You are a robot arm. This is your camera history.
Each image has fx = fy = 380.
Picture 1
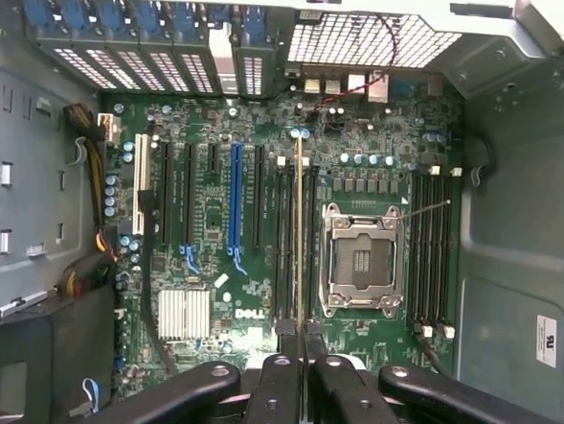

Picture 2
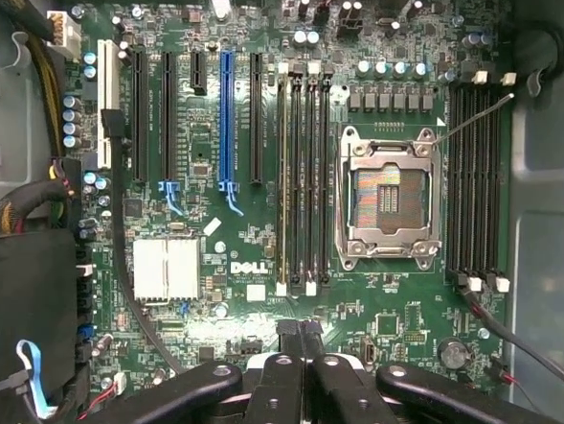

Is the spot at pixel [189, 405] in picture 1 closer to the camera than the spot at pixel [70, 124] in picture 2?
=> yes
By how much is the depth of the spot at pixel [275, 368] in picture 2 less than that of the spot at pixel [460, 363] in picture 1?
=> 9.6 in
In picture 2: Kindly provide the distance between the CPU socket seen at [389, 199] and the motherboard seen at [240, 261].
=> 4.5 in
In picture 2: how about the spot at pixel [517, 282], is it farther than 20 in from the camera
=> no
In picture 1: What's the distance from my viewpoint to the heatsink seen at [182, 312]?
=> 12.9 in
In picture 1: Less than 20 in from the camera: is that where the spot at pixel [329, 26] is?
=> yes
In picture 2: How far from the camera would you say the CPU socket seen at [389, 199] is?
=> 10.7 in
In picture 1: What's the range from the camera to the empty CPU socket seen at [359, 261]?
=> 13.5 in
